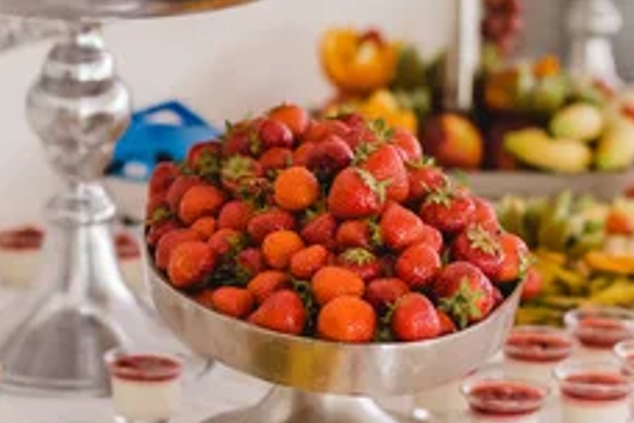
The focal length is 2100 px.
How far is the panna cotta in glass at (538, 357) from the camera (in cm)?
192.8
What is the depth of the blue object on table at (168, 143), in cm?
233.8
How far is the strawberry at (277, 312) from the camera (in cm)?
151.9
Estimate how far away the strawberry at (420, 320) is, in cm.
149.6
